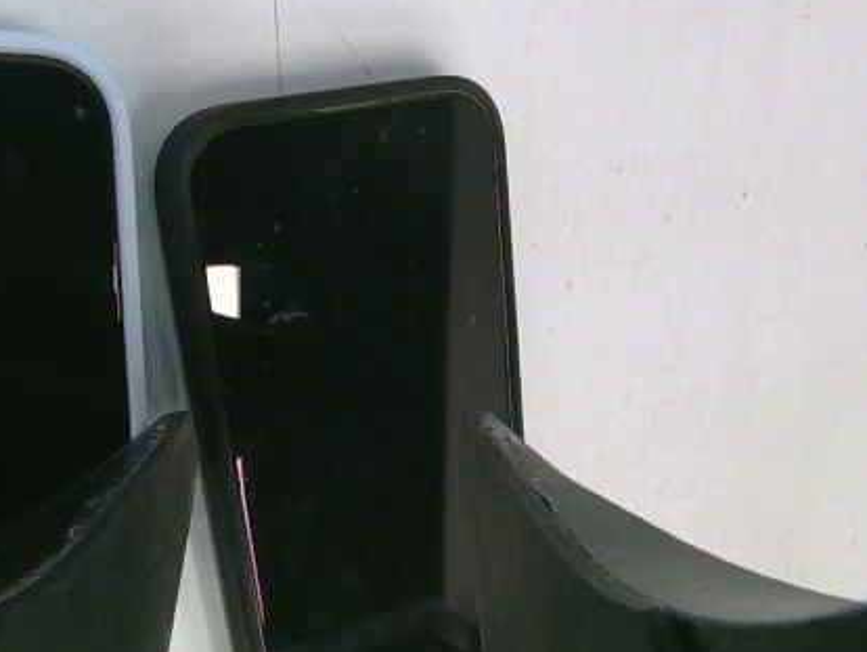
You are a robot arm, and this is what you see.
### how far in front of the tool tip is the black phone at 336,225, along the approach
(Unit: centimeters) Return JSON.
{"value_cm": 3.4}

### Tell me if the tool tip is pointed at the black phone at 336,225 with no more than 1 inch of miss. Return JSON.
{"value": true}

